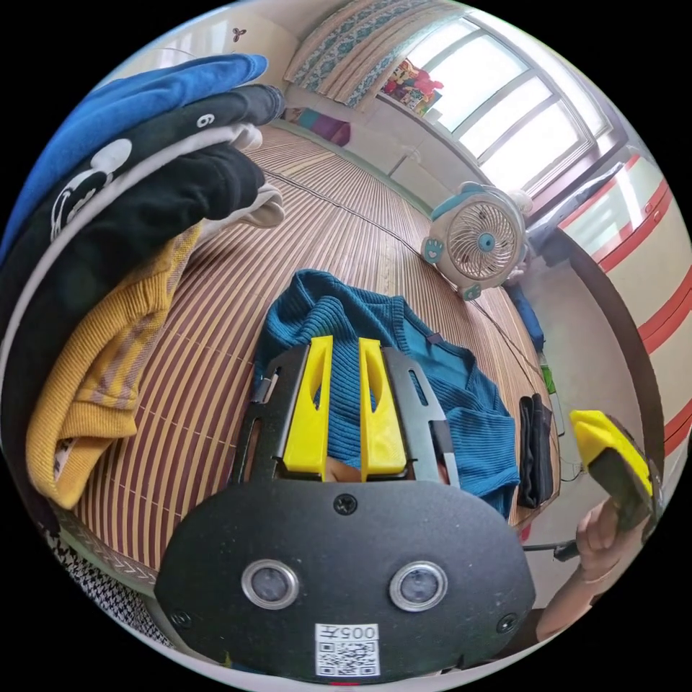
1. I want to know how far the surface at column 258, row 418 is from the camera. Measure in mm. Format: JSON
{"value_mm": 75}
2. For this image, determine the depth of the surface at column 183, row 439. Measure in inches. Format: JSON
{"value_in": 4.9}
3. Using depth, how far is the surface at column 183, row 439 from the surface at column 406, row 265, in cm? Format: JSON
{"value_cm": 49.0}
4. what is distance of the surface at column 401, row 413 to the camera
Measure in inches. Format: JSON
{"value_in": 3.1}
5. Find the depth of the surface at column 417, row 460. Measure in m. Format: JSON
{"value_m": 0.063}
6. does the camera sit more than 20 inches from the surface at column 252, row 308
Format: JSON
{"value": false}
